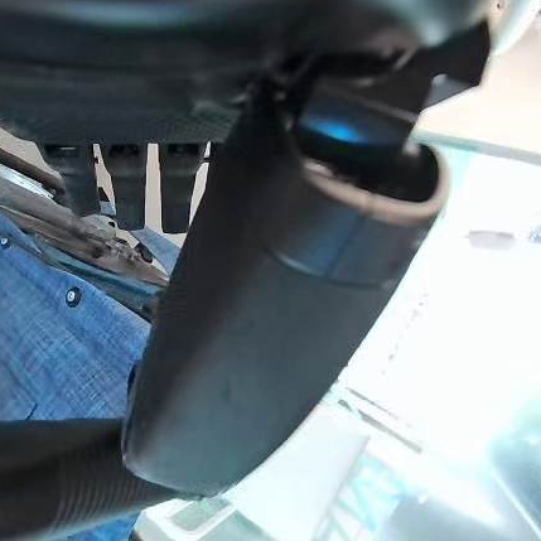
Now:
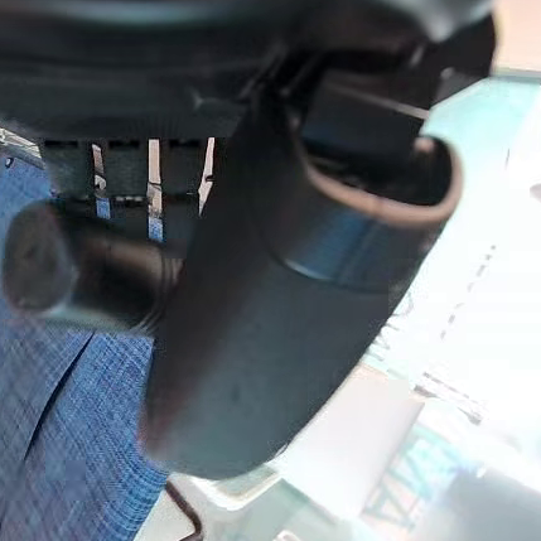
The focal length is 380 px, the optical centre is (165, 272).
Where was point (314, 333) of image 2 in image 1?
on the gripper
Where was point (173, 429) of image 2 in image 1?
on the gripper
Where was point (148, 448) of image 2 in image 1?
on the gripper
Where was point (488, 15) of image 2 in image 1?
on the gripper
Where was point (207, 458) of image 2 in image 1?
on the gripper
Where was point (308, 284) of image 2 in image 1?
on the gripper
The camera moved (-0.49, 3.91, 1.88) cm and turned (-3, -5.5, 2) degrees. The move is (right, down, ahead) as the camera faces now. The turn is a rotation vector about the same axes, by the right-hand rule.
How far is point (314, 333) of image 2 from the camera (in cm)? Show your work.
Same point in image 1: it moves with the camera, so can't triangulate
Depth by eye ~ 4.8 cm
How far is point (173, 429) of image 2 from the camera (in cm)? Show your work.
Same point in image 1: it moves with the camera, so can't triangulate
Depth by eye ~ 6.1 cm
